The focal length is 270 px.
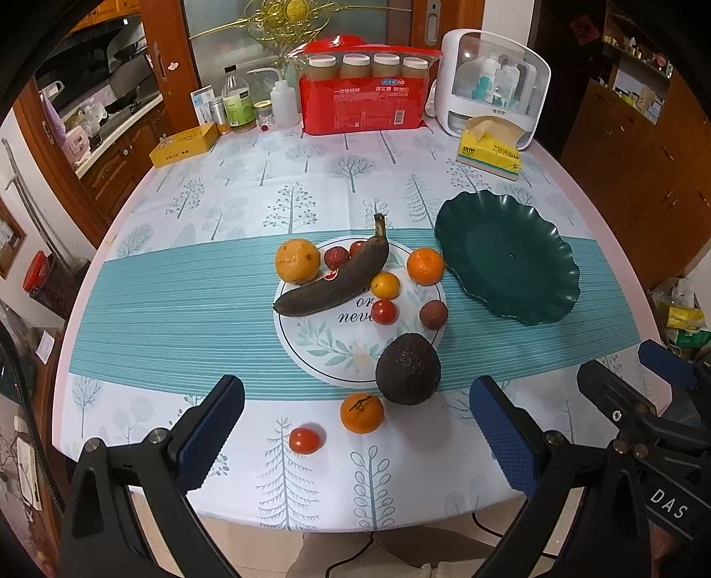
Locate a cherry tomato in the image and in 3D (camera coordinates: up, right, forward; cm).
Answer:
[384, 311], at (-1.1, 3.2, 28.5)

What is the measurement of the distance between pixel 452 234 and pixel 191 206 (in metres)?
0.448

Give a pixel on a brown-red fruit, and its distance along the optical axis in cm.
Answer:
(433, 314), 27.7 cm

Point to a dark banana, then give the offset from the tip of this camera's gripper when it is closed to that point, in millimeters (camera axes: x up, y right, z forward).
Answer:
(337, 284), offset (53, -16, 159)

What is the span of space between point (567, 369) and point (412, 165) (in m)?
0.429

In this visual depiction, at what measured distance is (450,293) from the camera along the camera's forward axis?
0.321 m

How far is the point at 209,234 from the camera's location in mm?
378

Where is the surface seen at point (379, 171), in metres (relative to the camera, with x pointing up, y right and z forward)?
(0.231, 0.046, 0.450)

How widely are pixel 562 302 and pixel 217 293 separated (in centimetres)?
46.0

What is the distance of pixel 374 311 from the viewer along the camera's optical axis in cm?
28.7

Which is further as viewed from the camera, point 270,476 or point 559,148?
point 559,148

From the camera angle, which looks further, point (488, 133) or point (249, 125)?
point (249, 125)

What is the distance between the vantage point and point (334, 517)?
0.197 metres

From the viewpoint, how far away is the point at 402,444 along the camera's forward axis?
0.772ft

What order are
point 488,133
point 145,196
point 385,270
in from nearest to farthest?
1. point 385,270
2. point 488,133
3. point 145,196

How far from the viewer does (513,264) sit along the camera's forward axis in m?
0.336

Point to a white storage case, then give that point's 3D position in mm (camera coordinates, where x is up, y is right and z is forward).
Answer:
(493,86), at (488, 318, 416)

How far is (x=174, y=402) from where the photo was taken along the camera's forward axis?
25.0cm

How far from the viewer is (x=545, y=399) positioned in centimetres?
24.7

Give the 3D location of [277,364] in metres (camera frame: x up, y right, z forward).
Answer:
(-0.067, -0.081, 0.277)

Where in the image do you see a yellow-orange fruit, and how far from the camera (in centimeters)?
[296, 262], 29.2 centimeters

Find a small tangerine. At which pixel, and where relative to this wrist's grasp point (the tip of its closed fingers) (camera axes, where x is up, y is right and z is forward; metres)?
(361, 411), offset (-0.061, 0.007, 0.092)

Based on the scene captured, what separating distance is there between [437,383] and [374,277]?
13.3 centimetres
